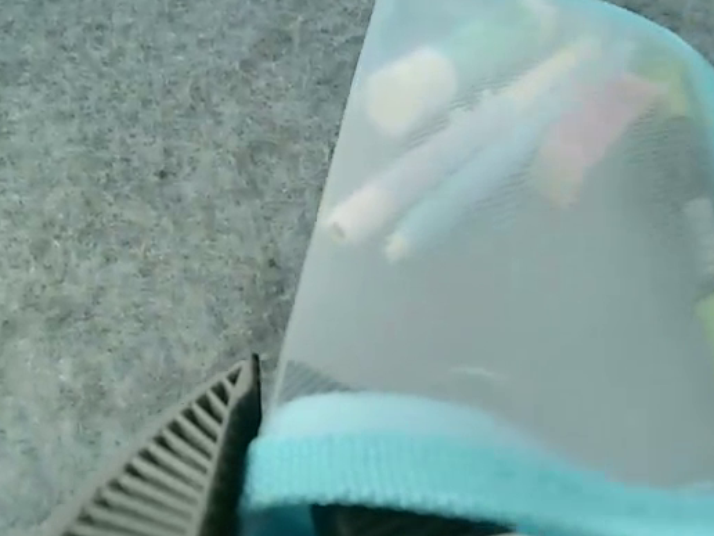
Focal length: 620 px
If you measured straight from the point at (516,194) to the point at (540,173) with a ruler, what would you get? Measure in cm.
1.1 centimeters
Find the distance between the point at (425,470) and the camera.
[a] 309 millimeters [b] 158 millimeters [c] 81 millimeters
c
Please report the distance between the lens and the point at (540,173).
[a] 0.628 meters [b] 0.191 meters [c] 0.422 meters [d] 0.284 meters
b
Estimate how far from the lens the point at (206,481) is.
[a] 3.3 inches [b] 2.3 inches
a
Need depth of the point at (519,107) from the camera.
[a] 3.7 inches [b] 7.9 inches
b
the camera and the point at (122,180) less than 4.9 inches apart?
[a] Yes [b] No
b
